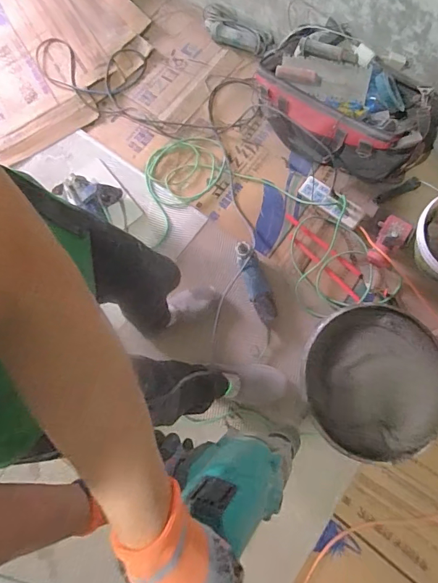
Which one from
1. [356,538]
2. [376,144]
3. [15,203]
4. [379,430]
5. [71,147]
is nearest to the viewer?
[15,203]

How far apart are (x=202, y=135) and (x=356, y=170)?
1.848ft

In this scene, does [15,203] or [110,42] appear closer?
[15,203]

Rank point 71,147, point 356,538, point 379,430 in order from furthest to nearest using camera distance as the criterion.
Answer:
point 71,147
point 356,538
point 379,430

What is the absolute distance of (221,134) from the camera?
1.347 meters

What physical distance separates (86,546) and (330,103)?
4.659 ft

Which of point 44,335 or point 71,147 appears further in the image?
point 71,147

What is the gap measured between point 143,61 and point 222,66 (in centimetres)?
30.5

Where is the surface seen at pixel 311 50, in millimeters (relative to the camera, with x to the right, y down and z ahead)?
(261, -694, 988)

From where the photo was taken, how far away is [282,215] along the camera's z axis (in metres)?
1.267

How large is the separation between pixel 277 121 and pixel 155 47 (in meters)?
0.646

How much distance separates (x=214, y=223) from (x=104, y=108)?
2.026 feet

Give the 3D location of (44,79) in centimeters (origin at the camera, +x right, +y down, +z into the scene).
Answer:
(-64.0, -80.3, 146.0)

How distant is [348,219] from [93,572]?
3.920ft

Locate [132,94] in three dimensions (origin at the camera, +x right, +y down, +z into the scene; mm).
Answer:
(-315, -743, 1411)

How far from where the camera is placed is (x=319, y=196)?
120.0 centimetres

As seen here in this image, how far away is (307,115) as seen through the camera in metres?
1.027

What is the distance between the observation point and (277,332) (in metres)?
1.190

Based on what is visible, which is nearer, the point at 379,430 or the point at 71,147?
the point at 379,430

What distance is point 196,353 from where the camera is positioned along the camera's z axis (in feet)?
3.996

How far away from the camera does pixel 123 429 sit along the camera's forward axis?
0.995 ft

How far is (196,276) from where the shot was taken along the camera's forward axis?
134.5 centimetres

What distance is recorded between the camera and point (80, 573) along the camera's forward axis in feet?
4.226
